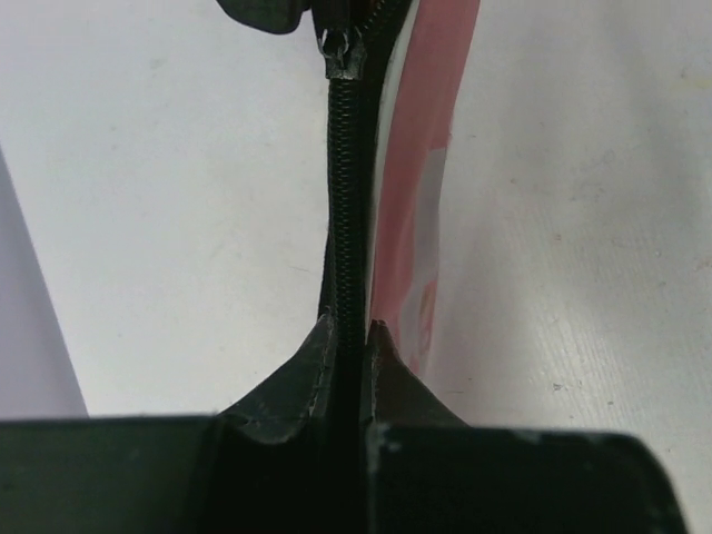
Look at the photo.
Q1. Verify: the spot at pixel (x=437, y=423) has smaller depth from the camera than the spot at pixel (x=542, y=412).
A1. Yes

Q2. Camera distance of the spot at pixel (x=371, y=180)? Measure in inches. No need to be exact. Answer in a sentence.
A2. The scene depth at the spot at pixel (x=371, y=180) is 5 inches.

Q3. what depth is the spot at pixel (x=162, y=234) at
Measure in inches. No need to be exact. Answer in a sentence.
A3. From the viewpoint of this photo, the spot at pixel (x=162, y=234) is 17 inches away.

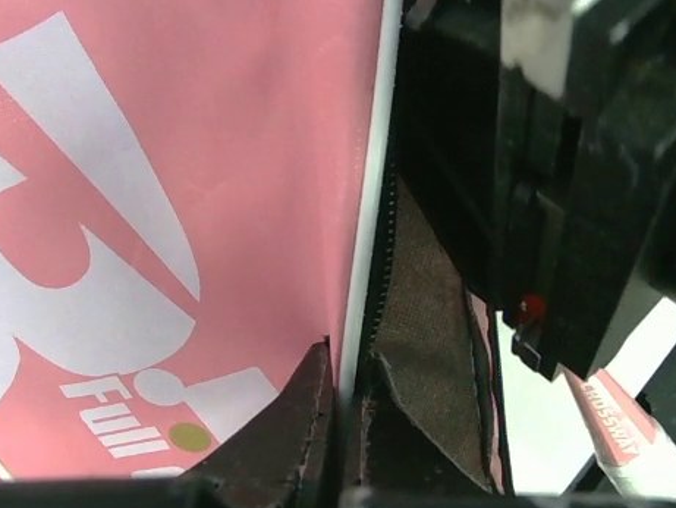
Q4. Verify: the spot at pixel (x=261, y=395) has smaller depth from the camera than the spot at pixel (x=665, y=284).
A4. No

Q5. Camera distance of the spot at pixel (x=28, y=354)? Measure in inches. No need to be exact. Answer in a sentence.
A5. The scene depth at the spot at pixel (x=28, y=354) is 8 inches.

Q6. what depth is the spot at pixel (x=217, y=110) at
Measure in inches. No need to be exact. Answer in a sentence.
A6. From the viewpoint of this photo, the spot at pixel (x=217, y=110) is 7 inches away.

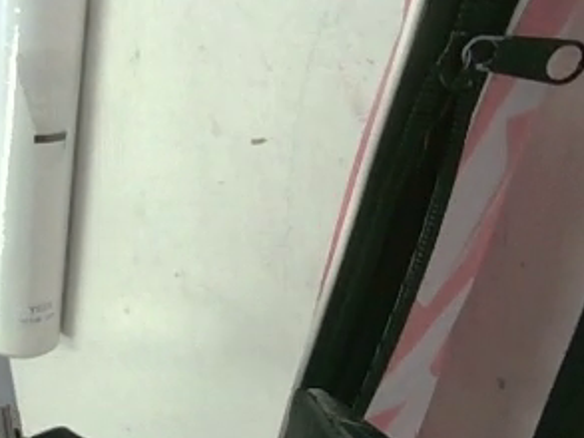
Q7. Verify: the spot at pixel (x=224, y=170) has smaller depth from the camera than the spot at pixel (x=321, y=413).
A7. No

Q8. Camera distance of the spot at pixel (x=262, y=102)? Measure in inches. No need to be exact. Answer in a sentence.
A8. The scene depth at the spot at pixel (x=262, y=102) is 19 inches.

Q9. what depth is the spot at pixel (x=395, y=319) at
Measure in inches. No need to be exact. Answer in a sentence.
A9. From the viewpoint of this photo, the spot at pixel (x=395, y=319) is 7 inches away.

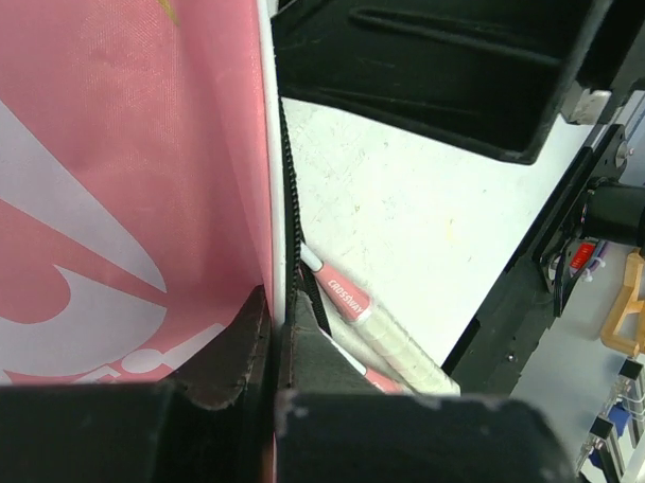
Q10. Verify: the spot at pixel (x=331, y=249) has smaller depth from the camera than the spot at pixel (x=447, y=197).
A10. Yes

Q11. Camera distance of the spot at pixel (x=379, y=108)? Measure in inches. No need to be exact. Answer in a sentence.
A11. The scene depth at the spot at pixel (x=379, y=108) is 5 inches.

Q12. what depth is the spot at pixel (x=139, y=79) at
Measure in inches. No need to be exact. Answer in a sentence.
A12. From the viewpoint of this photo, the spot at pixel (x=139, y=79) is 7 inches away.

